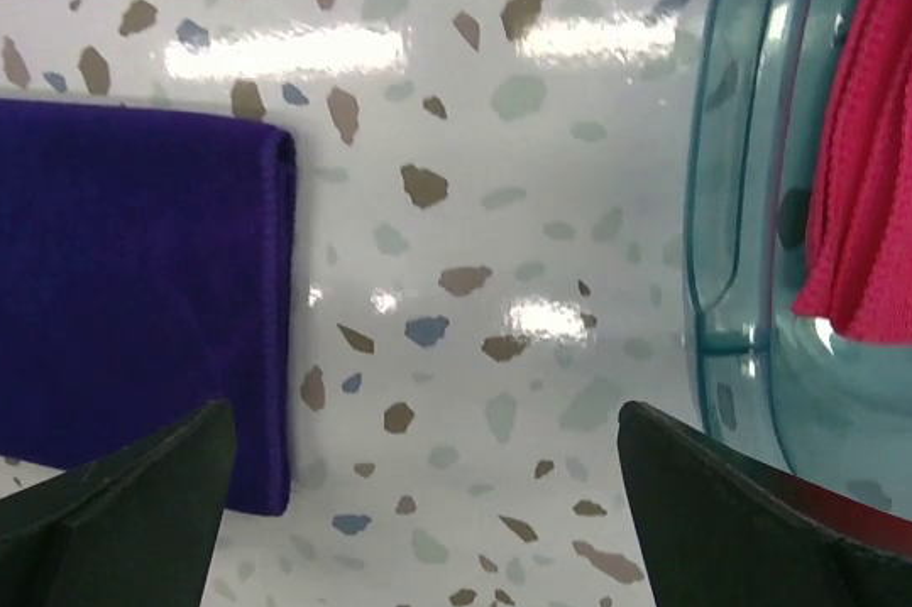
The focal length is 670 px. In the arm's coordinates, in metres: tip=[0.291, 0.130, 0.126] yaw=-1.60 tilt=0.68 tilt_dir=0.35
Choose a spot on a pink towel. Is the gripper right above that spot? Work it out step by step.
Pink towel: pixel (882, 281)
Spot straight below the gripper: (513, 312)
Gap right in the image ≈ 0.113 m
Gap up in the image ≈ 0.022 m
Image right, in the arm's axes = (cos(yaw), sin(yaw)) = (cos(-1.60), sin(-1.60)) = (-0.029, -1.000)
Image up, in the arm's axes = (-sin(yaw), cos(yaw)) = (1.000, -0.029)
Move = gap right × image right + gap up × image up = 0.113 × (-0.029, -1.000) + 0.022 × (1.000, -0.029) = (0.019, -0.114) m
Goal = tip + move = (0.291, 0.130) + (0.019, -0.114) = (0.310, 0.016) m
Length of the move = √(0.019² + (-0.114)²) = 0.116 m
Lined up (within 0.02 m)? 0.116 ≥ 0.02, so no
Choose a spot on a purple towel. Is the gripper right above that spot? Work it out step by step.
Purple towel: pixel (85, 259)
Spot straight below the gripper: (513, 312)
Gap right in the image ≈ -0.187 m
Gap up in the image ≈ 0.016 m
Image right, in the arm's axes = (cos(yaw), sin(yaw)) = (cos(-1.60), sin(-1.60)) = (-0.029, -1.000)
Image up, in the arm's axes = (-sin(yaw), cos(yaw)) = (1.000, -0.029)
Move = gap right × image right + gap up × image up = -0.187 × (-0.029, -1.000) + 0.016 × (1.000, -0.029) = (0.021, 0.187) m
Goal = tip + move = (0.291, 0.130) + (0.021, 0.187) = (0.312, 0.317) m
Length of the move = √(0.021² + 0.187²) = 0.188 m
Lined up (within 0.02 m)? 0.188 ≥ 0.02, so no
